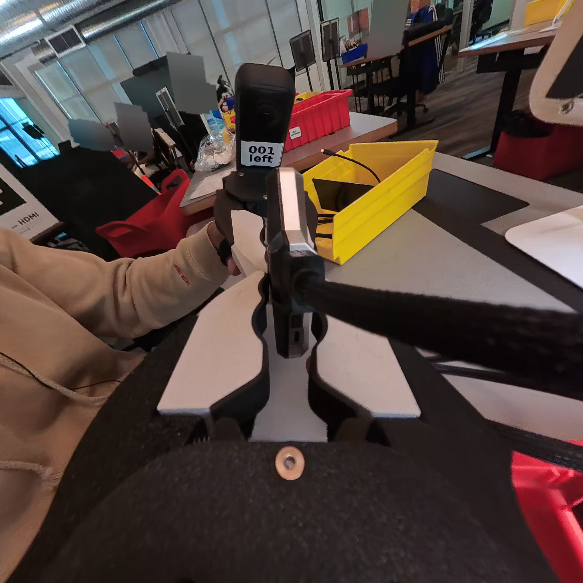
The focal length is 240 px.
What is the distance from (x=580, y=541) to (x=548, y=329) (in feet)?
0.787

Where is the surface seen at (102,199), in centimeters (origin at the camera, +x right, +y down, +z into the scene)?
(-78.9, -38.6, 102.0)

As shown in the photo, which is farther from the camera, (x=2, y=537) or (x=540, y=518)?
(x=2, y=537)

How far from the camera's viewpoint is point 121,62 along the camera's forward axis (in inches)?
195.52

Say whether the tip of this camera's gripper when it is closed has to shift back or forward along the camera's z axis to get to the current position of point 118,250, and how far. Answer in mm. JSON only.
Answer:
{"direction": "forward", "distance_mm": 804}

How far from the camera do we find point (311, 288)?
80 mm

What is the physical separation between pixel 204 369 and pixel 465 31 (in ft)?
20.726

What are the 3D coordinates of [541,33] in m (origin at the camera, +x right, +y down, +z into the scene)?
(1.305, -1.349, 1.278)

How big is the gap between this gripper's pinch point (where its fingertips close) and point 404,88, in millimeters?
4030

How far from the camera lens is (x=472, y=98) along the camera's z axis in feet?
10.340

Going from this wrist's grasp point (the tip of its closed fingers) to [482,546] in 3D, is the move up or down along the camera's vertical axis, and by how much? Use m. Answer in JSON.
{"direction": "down", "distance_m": 0.050}

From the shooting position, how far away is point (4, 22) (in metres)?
3.658

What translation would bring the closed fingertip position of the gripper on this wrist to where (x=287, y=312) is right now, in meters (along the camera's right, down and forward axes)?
(-0.001, 0.018, -0.033)

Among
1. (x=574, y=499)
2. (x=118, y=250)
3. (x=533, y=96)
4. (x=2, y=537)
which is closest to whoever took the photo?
(x=574, y=499)

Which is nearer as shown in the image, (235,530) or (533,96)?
(235,530)

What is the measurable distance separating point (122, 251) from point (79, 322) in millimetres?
688

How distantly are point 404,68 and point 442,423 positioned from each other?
401.9cm

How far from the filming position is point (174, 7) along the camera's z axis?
15.496 feet

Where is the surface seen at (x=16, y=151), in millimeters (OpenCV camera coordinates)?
(-5376, -2737, 4787)

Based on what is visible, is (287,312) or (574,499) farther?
(574,499)

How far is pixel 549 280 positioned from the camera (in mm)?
301

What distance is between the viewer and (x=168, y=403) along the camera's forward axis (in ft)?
0.209

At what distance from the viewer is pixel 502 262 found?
34.0 cm

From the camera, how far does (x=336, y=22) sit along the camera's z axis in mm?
2692

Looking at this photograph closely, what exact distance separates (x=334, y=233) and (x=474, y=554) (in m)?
0.370

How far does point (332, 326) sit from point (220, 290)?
425mm

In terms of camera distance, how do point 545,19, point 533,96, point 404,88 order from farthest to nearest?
1. point 404,88
2. point 545,19
3. point 533,96
